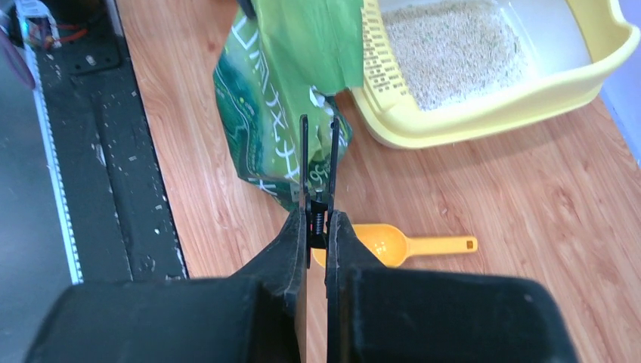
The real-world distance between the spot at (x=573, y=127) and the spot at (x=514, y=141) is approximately 112 mm.
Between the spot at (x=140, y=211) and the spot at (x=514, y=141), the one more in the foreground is the spot at (x=140, y=211).
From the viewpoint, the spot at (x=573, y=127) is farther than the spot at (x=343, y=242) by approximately 422 mm.
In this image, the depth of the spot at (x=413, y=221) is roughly 461 mm.
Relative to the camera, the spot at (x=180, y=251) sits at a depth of 420 mm.
